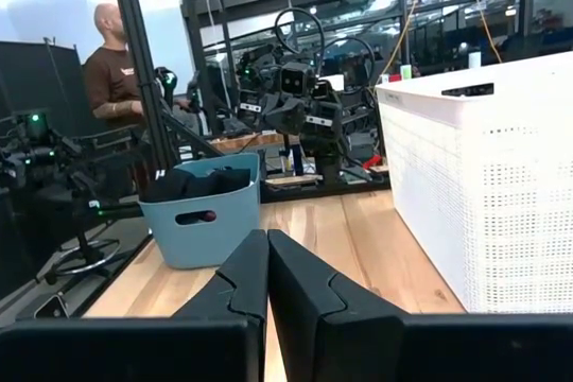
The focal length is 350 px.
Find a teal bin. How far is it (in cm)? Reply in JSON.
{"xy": [197, 244], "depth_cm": 51.6}
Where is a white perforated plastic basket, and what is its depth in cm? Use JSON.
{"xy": [483, 150], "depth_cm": 26.3}
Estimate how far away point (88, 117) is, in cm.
344.9
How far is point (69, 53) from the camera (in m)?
3.364
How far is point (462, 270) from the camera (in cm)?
34.3
